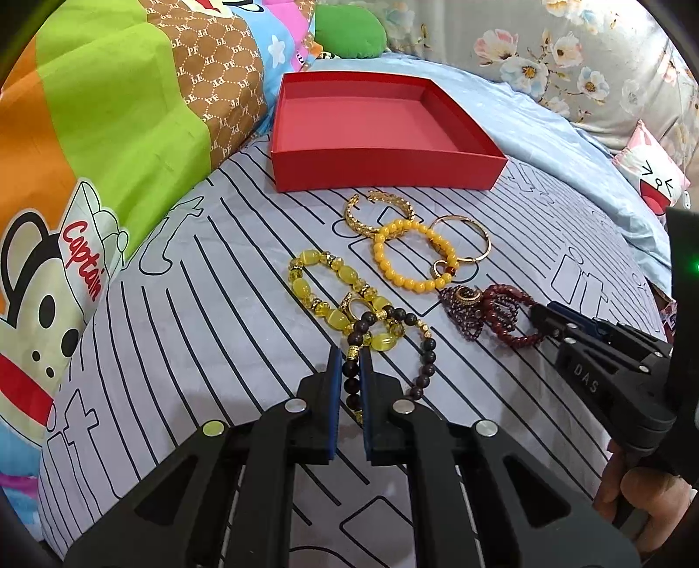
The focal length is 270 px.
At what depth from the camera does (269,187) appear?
9.47 inches

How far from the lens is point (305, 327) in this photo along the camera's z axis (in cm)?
15.9

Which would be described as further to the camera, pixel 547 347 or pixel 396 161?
pixel 396 161

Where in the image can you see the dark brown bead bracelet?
(423,349)

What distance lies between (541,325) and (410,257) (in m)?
0.114

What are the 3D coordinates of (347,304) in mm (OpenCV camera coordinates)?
(-1, 13, 168)

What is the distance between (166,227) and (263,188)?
0.100 metres

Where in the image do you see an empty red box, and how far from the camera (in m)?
(375, 173), 0.235 m

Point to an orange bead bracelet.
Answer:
(415, 256)

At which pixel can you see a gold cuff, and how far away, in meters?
(377, 212), 0.229 meters

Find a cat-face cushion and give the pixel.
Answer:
(655,179)

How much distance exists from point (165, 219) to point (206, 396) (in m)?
0.171

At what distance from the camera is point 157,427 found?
0.108m

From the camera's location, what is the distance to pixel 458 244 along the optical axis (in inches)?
8.42

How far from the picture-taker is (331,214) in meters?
0.221

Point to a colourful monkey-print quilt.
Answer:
(88, 153)

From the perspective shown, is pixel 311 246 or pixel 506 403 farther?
pixel 311 246

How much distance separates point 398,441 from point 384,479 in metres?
0.074

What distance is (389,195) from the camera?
0.772 ft

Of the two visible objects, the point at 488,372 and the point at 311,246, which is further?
the point at 311,246

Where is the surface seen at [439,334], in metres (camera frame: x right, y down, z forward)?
(0.058, 0.032, 0.163)

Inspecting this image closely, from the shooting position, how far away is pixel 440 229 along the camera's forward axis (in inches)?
8.80

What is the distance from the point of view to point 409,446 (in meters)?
0.061
